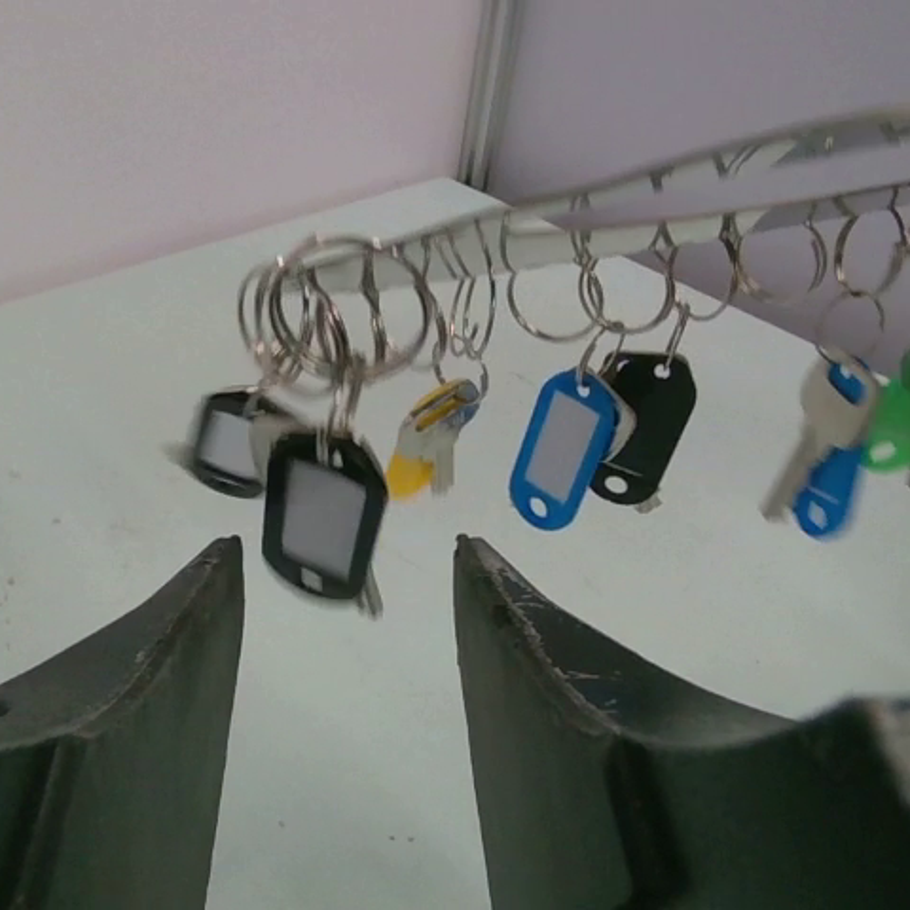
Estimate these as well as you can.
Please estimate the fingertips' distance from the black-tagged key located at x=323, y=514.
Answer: 1.0 cm
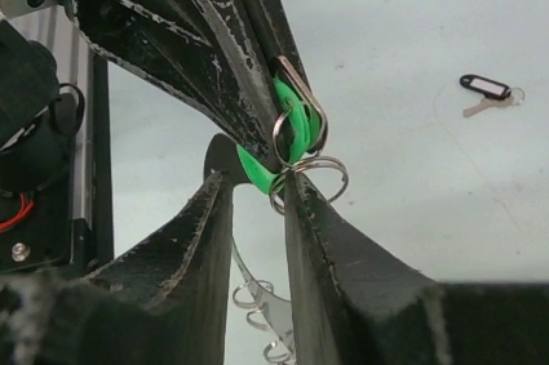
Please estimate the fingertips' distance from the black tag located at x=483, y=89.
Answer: 43.8 cm
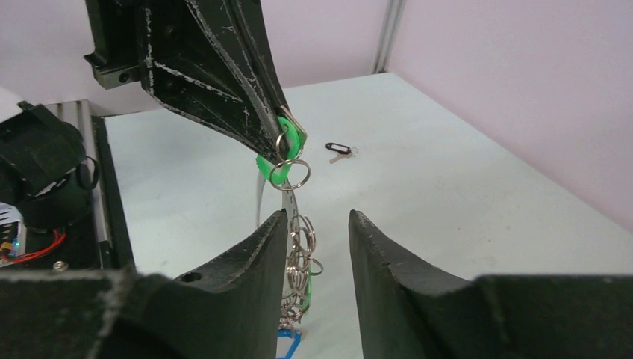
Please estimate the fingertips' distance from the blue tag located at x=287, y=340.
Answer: 24.9 cm
